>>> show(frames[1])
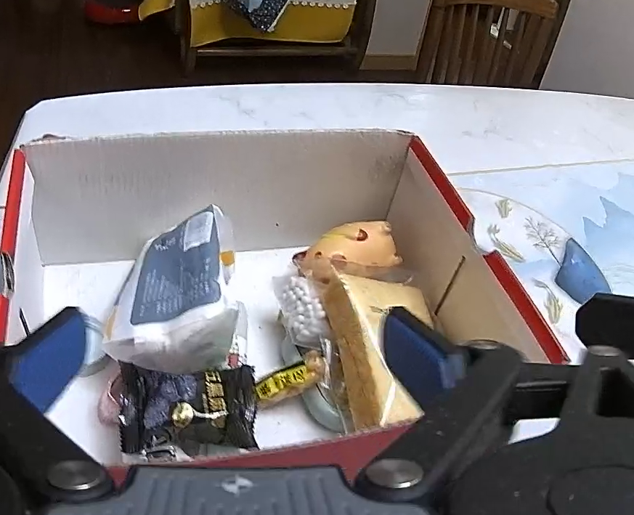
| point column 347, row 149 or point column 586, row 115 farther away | point column 586, row 115 |
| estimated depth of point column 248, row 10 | 170.1 centimeters |
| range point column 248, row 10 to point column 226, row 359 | 166.3 centimeters |
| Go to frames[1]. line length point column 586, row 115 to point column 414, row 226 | 53.6 centimeters |
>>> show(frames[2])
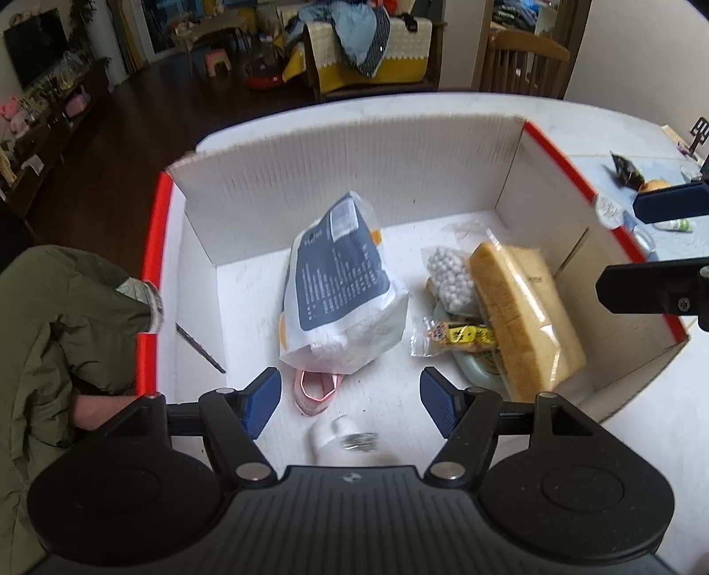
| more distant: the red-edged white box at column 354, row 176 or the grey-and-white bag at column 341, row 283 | the red-edged white box |
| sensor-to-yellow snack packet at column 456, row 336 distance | 19.9 centimeters |
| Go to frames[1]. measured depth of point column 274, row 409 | 33.1 centimeters |
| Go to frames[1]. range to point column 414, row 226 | 39.8 centimeters |
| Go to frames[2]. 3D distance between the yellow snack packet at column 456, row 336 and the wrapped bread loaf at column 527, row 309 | 4.8 centimeters |
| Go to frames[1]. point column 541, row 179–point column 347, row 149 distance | 31.9 centimeters |
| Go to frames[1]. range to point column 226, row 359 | 30.8 centimeters |
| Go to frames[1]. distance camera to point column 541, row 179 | 58.9 centimeters |
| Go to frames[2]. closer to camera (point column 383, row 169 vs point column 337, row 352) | point column 337, row 352 |
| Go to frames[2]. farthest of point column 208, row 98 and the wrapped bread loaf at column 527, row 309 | point column 208, row 98 |
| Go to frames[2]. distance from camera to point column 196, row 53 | 234.3 centimeters |
